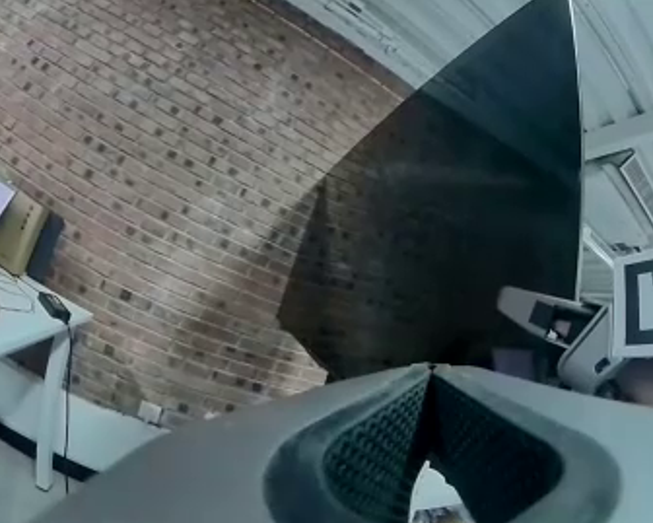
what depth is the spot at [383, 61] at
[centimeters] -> 145.3 cm.
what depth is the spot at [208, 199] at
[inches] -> 48.5 in.
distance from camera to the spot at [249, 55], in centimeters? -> 126.2 cm.
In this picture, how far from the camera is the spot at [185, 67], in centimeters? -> 118.2 cm.
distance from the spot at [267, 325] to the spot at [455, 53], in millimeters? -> 1892 mm.
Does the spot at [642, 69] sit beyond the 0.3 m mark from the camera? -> Yes.
